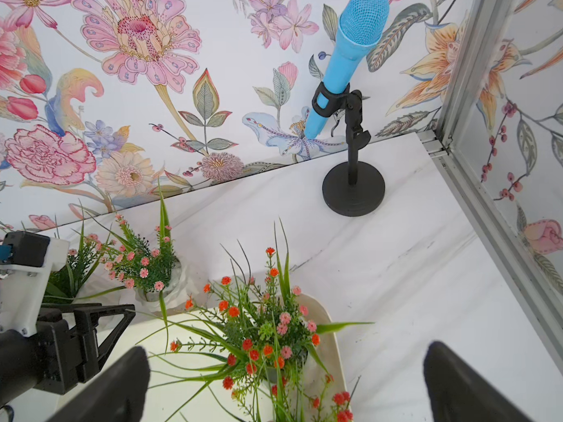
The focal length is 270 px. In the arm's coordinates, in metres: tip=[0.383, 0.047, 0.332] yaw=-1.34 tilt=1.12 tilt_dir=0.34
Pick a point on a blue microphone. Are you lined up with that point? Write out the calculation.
Blue microphone: pixel (363, 17)
Where the gripper would land if lowered straight down: (329, 407)
Offset right in the picture ≈ 0.074 m
Offset up in the picture ≈ 0.293 m
Picture right, in the arm's axes = (cos(yaw), sin(yaw)) = (cos(-1.34), sin(-1.34)) = (0.229, -0.973)
Picture up, in the arm's axes = (-sin(yaw), cos(yaw)) = (0.973, 0.229)
Move = offset right × picture right + offset up × picture up = 0.074 × (0.229, -0.973) + 0.293 × (0.973, 0.229) = (0.302, -0.005) m
New position = tip + move = (0.383, 0.047) + (0.302, -0.005) = (0.685, 0.042) m
Distance to move = √(0.302² + (-0.005)²) = 0.302 m
Lined up (within 0.02 m)? 0.302 ≥ 0.02, so no
